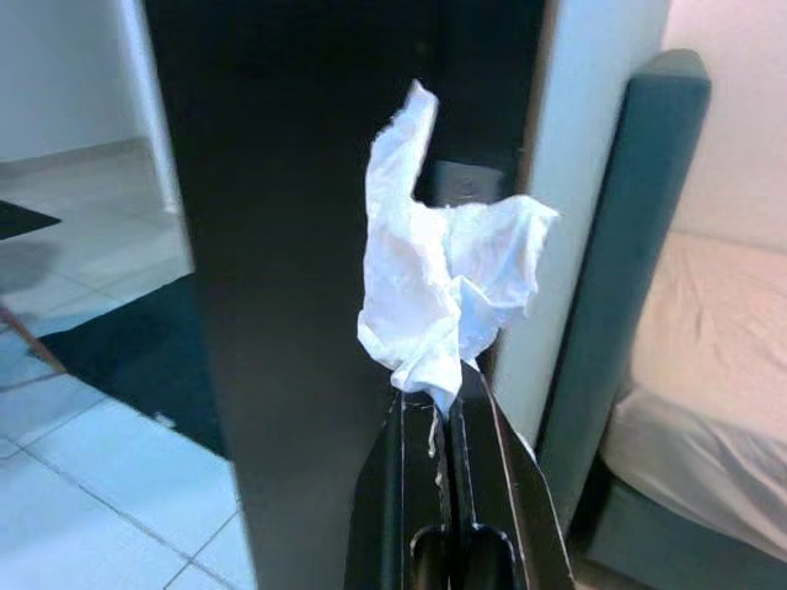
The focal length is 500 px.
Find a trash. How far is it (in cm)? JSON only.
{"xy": [449, 273], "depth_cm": 10.5}
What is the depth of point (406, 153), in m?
0.107
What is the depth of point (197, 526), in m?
1.021
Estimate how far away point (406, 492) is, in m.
0.071
